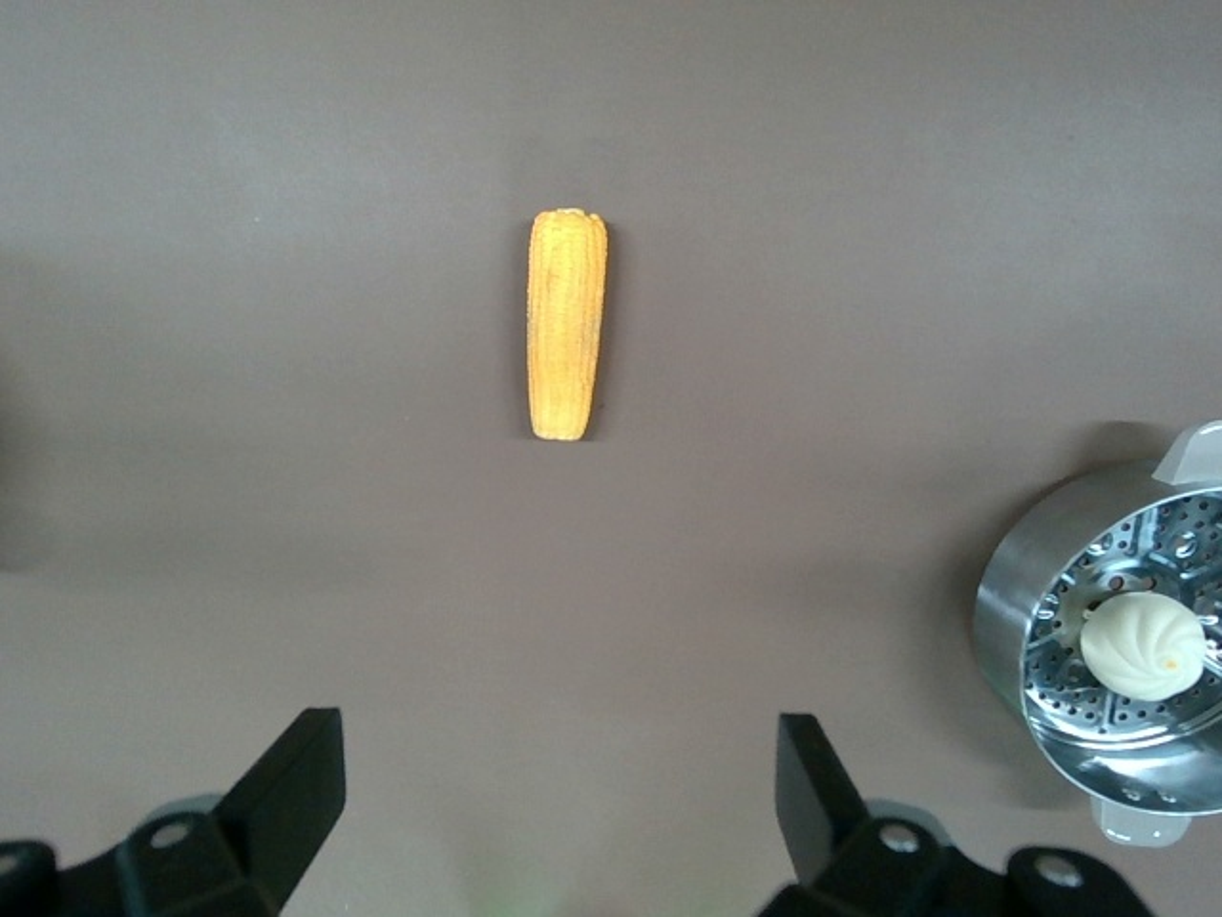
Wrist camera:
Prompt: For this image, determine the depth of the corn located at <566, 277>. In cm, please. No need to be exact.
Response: approximately 48 centimetres

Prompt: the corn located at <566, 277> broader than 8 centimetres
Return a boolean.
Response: false

